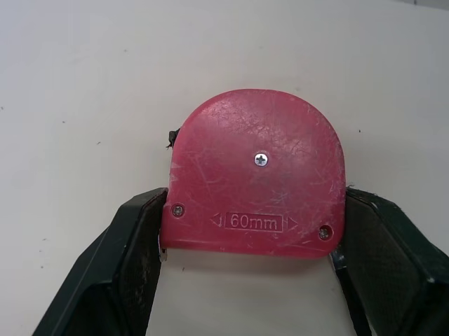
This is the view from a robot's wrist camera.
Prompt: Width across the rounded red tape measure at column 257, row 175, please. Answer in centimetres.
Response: 5.5

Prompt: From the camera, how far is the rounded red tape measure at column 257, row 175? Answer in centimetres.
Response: 8.6

